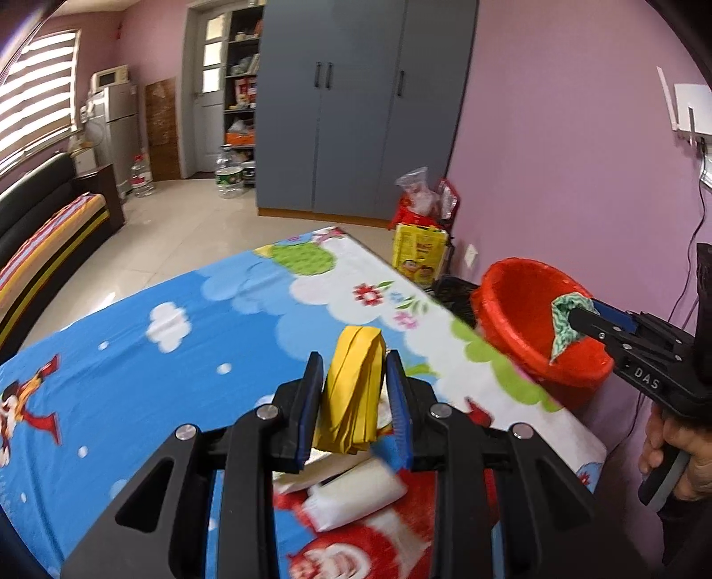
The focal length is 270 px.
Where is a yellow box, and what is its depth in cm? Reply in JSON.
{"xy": [418, 250], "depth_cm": 120.9}
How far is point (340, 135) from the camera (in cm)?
141.1
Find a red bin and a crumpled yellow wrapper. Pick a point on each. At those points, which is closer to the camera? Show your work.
Red bin: pixel (516, 312), depth ~ 48.0 cm
Crumpled yellow wrapper: pixel (354, 392), depth ~ 10.1 cm
Comparison: 10.1 < 48.0
Closer: crumpled yellow wrapper
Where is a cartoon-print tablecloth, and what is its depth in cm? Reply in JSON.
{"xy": [178, 356], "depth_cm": 25.5}
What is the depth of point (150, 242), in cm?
145.9
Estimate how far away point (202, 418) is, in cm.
21.0
